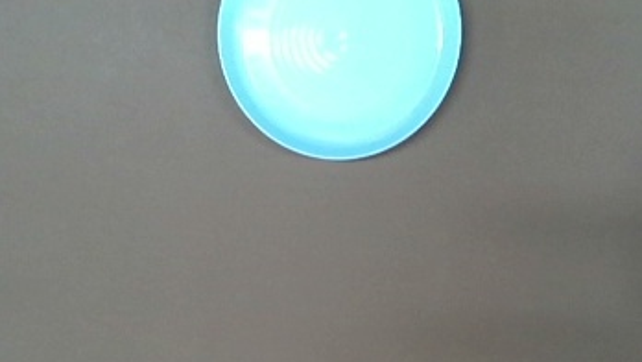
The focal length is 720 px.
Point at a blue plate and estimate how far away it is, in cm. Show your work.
Position in the image: (342, 21)
Edges: (218, 32), (460, 32)
Apparent size = 460 - 218 = 242 px
True size ≈ 18.4 cm
Distance from the camera = focal length × true size / apparent size = 720 × 18.4 / 242 = 54.7 cm
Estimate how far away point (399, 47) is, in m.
0.548
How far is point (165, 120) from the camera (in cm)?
58.3
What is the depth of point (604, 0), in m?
0.540
